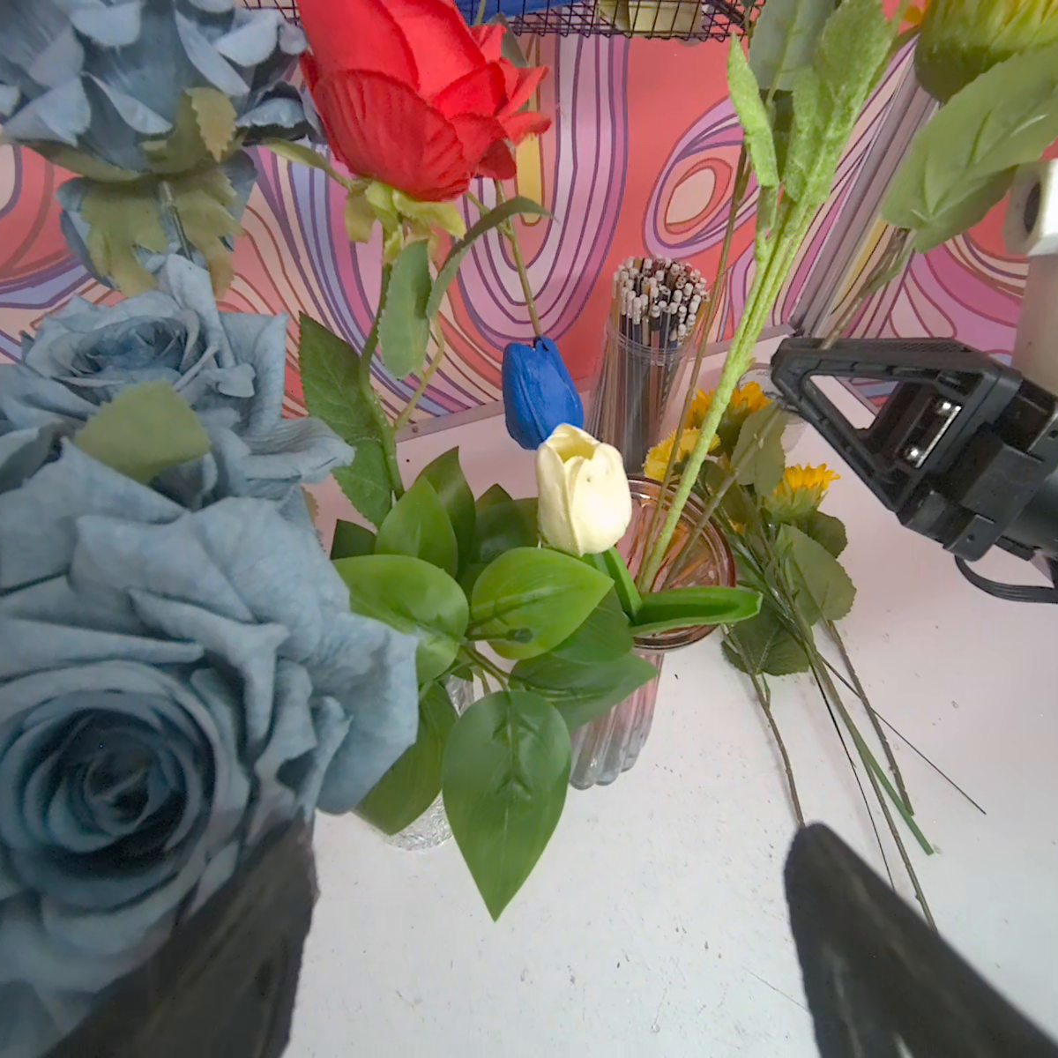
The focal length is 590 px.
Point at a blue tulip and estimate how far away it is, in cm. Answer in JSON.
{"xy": [540, 394], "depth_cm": 23.5}
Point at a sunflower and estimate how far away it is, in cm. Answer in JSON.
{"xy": [804, 487], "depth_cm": 55.7}
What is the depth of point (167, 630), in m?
0.089
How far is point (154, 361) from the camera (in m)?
0.123
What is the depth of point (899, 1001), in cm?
6.4
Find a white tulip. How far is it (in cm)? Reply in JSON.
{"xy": [581, 468], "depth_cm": 19.0}
